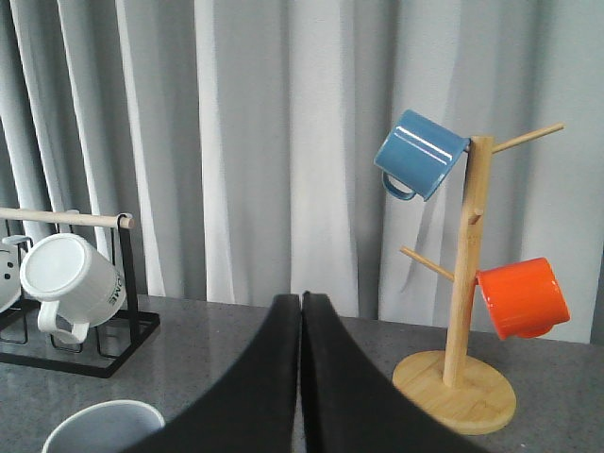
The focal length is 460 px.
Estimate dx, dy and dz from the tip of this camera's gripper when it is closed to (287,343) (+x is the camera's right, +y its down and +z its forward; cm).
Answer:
(-0.5, -0.7, -2.5)

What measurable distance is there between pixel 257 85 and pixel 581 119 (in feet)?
1.32

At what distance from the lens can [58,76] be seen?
68.5 cm

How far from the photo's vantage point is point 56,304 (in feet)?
1.61

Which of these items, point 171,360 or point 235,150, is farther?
point 235,150

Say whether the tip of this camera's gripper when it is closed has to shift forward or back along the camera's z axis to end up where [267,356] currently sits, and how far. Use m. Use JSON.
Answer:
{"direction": "back", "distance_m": 0.030}

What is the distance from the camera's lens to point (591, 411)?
0.50 m

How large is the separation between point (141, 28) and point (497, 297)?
21.63 inches

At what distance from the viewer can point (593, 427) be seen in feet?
1.56

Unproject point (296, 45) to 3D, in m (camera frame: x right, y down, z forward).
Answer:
(-0.003, -0.220, 0.606)

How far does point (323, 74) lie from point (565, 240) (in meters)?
0.37

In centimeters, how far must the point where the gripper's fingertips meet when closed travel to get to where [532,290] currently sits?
40.5

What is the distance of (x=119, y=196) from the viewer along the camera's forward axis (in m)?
0.73

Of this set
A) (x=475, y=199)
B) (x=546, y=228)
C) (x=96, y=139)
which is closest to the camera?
(x=475, y=199)

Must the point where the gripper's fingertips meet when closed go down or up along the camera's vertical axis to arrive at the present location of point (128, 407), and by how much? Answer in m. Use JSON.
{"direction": "down", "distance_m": 0.120}

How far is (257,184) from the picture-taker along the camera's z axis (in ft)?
2.26

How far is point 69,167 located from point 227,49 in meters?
0.33

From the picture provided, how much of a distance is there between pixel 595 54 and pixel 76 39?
25.40 inches

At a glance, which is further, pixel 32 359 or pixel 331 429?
pixel 32 359

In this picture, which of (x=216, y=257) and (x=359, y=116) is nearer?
(x=359, y=116)

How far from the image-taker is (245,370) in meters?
0.08

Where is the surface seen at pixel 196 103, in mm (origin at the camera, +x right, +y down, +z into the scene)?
(-149, -163, 679)

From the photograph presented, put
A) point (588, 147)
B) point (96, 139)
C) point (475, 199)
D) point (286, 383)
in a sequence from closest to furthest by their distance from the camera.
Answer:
point (286, 383)
point (475, 199)
point (588, 147)
point (96, 139)

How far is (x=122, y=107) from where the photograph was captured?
68.3 cm

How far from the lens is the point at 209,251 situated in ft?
2.35

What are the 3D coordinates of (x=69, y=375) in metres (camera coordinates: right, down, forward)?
(-0.273, 0.190, 0.559)

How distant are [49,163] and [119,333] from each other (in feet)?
0.93
